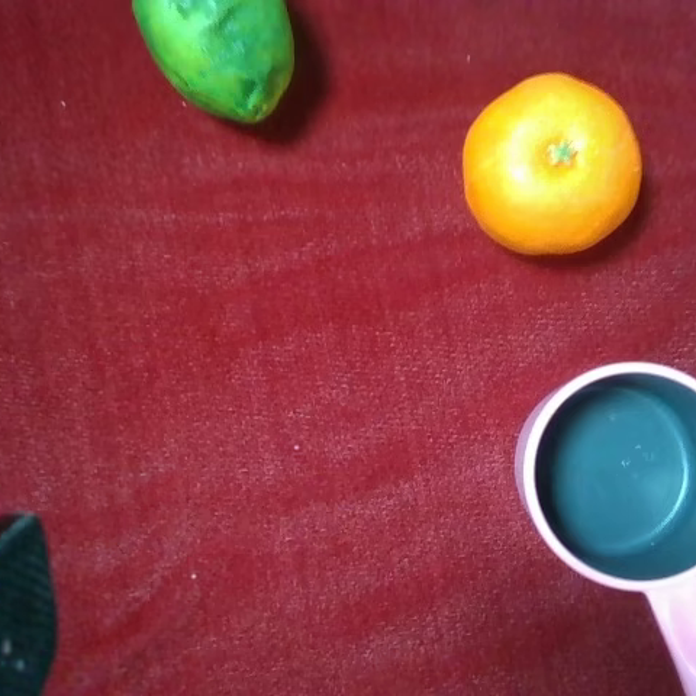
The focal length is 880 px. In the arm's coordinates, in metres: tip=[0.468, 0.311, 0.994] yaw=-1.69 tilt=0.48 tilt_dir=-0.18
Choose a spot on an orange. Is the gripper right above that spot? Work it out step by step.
Orange: pixel (551, 151)
Going straight down, the gripper lands at: (368, 465)
Gap right in the image ≈ 0.073 m
Gap up in the image ≈ 0.127 m
Image right, in the arm's axes = (cos(yaw), sin(yaw)) = (cos(-1.69), sin(-1.69)) = (-0.119, -0.993)
Image up, in the arm's axes = (-sin(yaw), cos(yaw)) = (0.993, -0.119)
Move = gap right × image right + gap up × image up = 0.073 × (-0.119, -0.993) + 0.127 × (0.993, -0.119) = (0.117, -0.088) m
Target = tip + move = (0.468, 0.311) + (0.117, -0.088) = (0.585, 0.223) m
Length of the move = √(0.117² + (-0.088)²) = 0.146 m
Lined up (within 0.02 m)? 0.146 ≥ 0.02, so no
